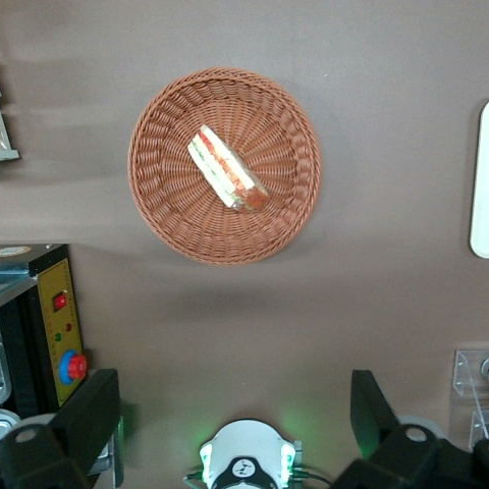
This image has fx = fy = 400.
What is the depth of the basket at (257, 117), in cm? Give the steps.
Real size ≈ 29.1 cm
Opposite edges: (224, 67), (224, 264)
Size in pixels = 264 − 67 = 197 px
Depth = focal length × real size / size in pixels = 400 × 29.1 / 197 = 59.1 cm
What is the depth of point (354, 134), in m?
0.630
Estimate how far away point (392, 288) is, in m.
0.700
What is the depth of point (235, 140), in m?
0.622
